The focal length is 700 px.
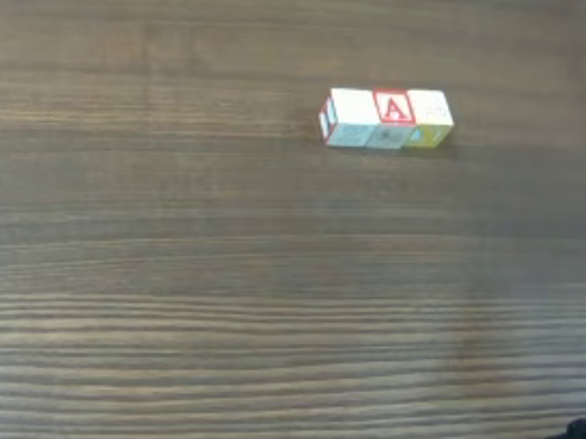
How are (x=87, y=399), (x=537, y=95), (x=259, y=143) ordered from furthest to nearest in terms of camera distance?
(x=537, y=95) > (x=259, y=143) > (x=87, y=399)

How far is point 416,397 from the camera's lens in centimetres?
42.9

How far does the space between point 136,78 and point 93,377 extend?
215mm

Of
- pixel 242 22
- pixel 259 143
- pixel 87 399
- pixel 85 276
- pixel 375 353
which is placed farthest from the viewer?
pixel 242 22

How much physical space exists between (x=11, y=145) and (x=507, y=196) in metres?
0.349

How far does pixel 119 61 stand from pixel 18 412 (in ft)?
0.827

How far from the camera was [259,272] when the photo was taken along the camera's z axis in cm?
43.8

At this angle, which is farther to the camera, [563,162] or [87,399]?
[563,162]

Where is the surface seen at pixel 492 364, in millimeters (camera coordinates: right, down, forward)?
(124, 92, 455)

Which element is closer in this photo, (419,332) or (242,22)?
(419,332)

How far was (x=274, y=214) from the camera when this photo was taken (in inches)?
18.18

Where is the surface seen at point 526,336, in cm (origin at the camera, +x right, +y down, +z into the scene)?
(15.1, 7.6, 47.3)

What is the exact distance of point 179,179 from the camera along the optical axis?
454 millimetres

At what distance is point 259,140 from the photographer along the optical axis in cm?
48.8

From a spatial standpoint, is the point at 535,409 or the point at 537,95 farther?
the point at 537,95

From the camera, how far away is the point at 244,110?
0.497 metres

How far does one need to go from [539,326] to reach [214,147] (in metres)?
0.247

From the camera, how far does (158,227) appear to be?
0.433 metres

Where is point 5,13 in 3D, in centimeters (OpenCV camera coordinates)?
(-20.5, -14.7, 47.9)

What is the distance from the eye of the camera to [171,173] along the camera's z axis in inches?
17.90

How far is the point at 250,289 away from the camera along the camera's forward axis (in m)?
0.431

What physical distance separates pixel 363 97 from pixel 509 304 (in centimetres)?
17.1

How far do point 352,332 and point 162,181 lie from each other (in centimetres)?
15.3
